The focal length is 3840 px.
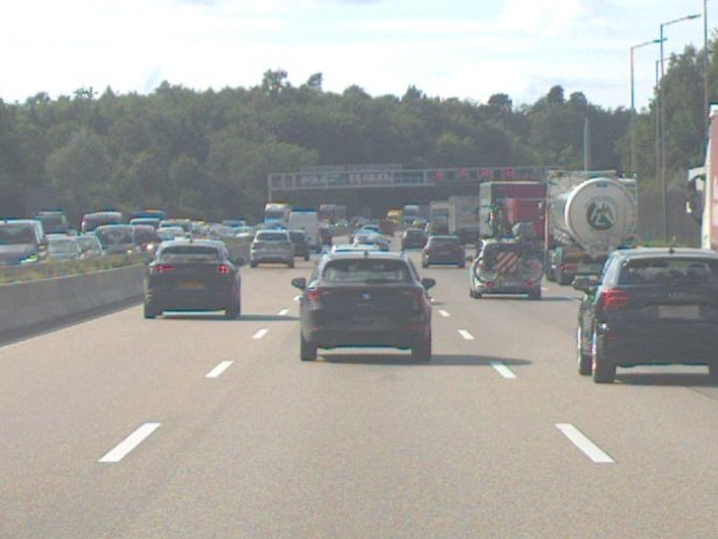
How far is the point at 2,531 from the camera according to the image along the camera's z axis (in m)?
20.4

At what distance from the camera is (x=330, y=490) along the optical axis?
78.3 ft

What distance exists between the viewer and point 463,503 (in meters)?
22.8

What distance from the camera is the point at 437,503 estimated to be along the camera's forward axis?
22760mm

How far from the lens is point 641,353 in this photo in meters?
42.1
